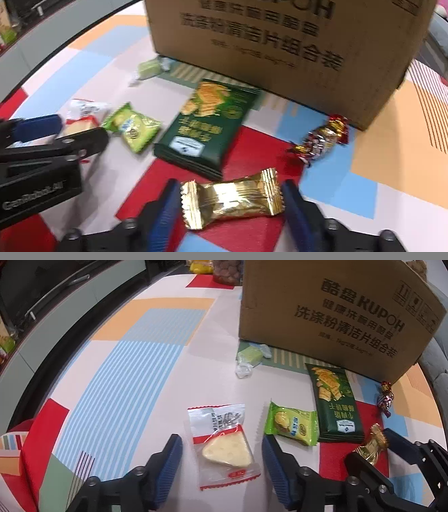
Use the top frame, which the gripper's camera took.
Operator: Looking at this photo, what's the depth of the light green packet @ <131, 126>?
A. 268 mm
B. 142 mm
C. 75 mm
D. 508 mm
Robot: B.
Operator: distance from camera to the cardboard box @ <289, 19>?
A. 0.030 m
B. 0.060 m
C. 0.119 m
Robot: C.
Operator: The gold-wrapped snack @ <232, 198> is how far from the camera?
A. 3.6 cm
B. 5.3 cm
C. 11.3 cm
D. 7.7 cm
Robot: C.
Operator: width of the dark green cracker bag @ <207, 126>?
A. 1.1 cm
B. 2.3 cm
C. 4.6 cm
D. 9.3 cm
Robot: C.
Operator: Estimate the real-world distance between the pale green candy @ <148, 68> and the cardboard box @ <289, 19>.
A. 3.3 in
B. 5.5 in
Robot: B.
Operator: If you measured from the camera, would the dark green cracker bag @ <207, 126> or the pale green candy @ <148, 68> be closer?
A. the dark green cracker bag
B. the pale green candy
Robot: A.
